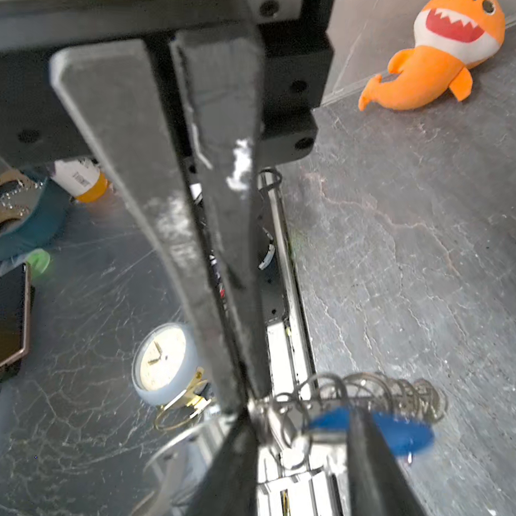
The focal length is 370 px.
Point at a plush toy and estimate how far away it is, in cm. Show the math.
Position in the image: (458, 28)
Edges: (415, 38), (472, 81)
Apparent size = √((472 − 415)² + (81 − 38)²) = 71 px
Real size ≈ 10.3 cm
Depth = focal length × real size / apparent size = 370 × 10.3 / 71 = 53.7 cm
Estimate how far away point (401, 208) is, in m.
0.488
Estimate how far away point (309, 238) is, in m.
0.510
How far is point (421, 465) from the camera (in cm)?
33.8
